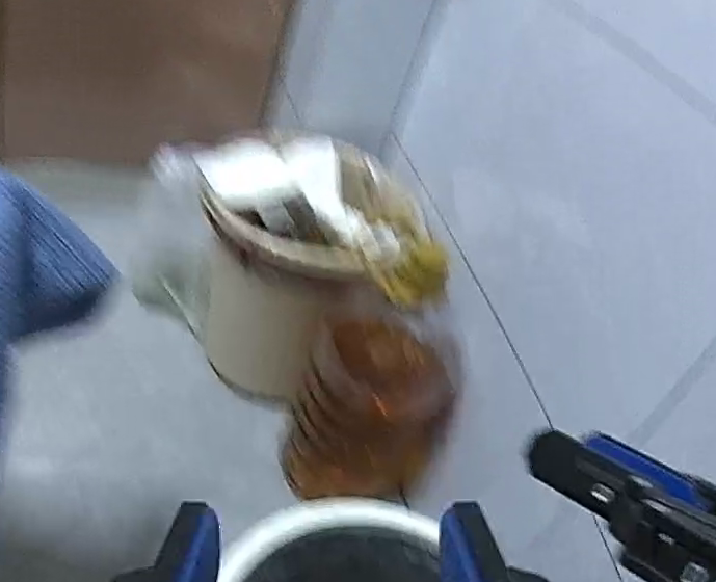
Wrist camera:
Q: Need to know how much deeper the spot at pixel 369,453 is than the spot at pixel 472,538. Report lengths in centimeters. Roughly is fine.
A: It's 58 cm deeper.
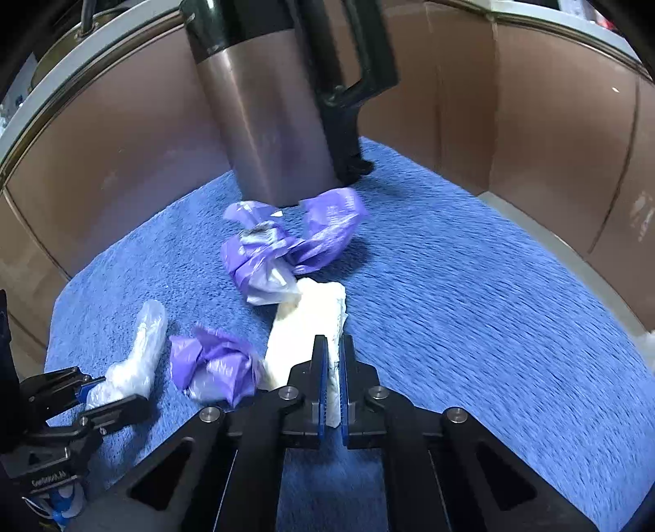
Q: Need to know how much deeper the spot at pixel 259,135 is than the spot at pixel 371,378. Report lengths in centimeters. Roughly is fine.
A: It's 9 cm deeper.
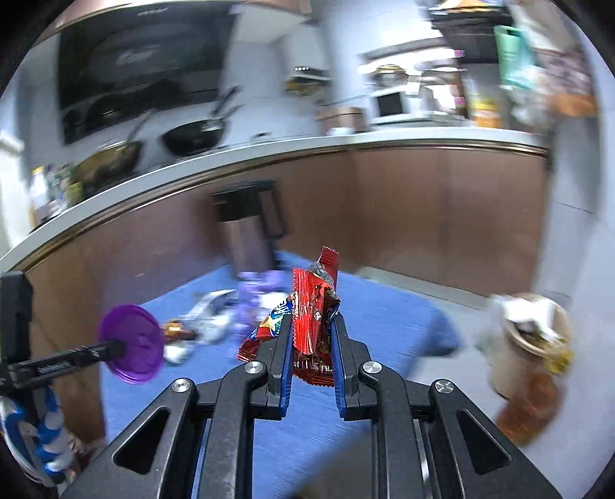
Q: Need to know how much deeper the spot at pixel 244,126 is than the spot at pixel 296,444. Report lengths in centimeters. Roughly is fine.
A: It's 99 cm deeper.
